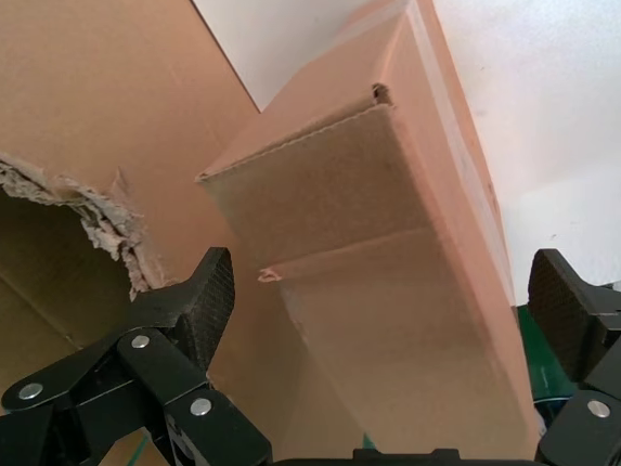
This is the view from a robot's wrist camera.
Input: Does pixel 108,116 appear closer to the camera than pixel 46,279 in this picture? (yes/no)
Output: Yes.
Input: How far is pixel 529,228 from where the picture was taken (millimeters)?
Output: 425 millimetres.
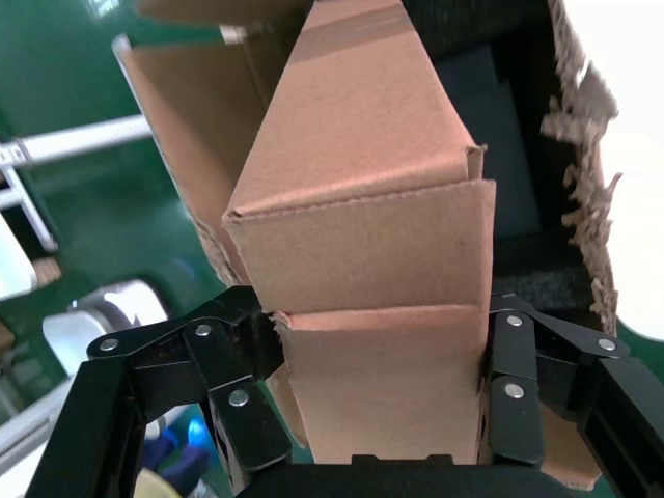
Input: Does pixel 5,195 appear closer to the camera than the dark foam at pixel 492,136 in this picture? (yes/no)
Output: No.
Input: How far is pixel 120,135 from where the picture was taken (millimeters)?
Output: 1412 millimetres.
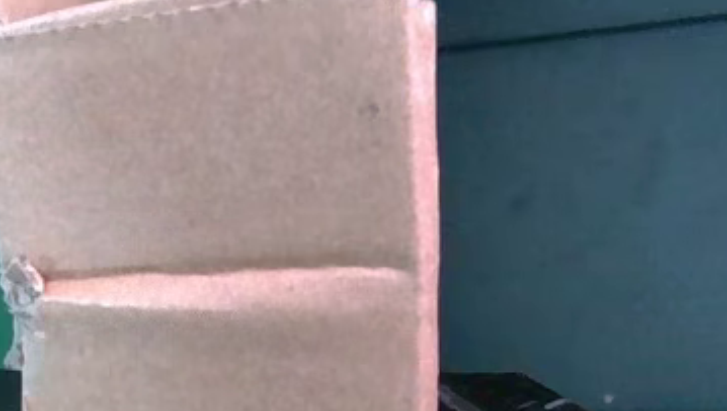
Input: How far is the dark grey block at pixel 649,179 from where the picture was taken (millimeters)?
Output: 410 millimetres.
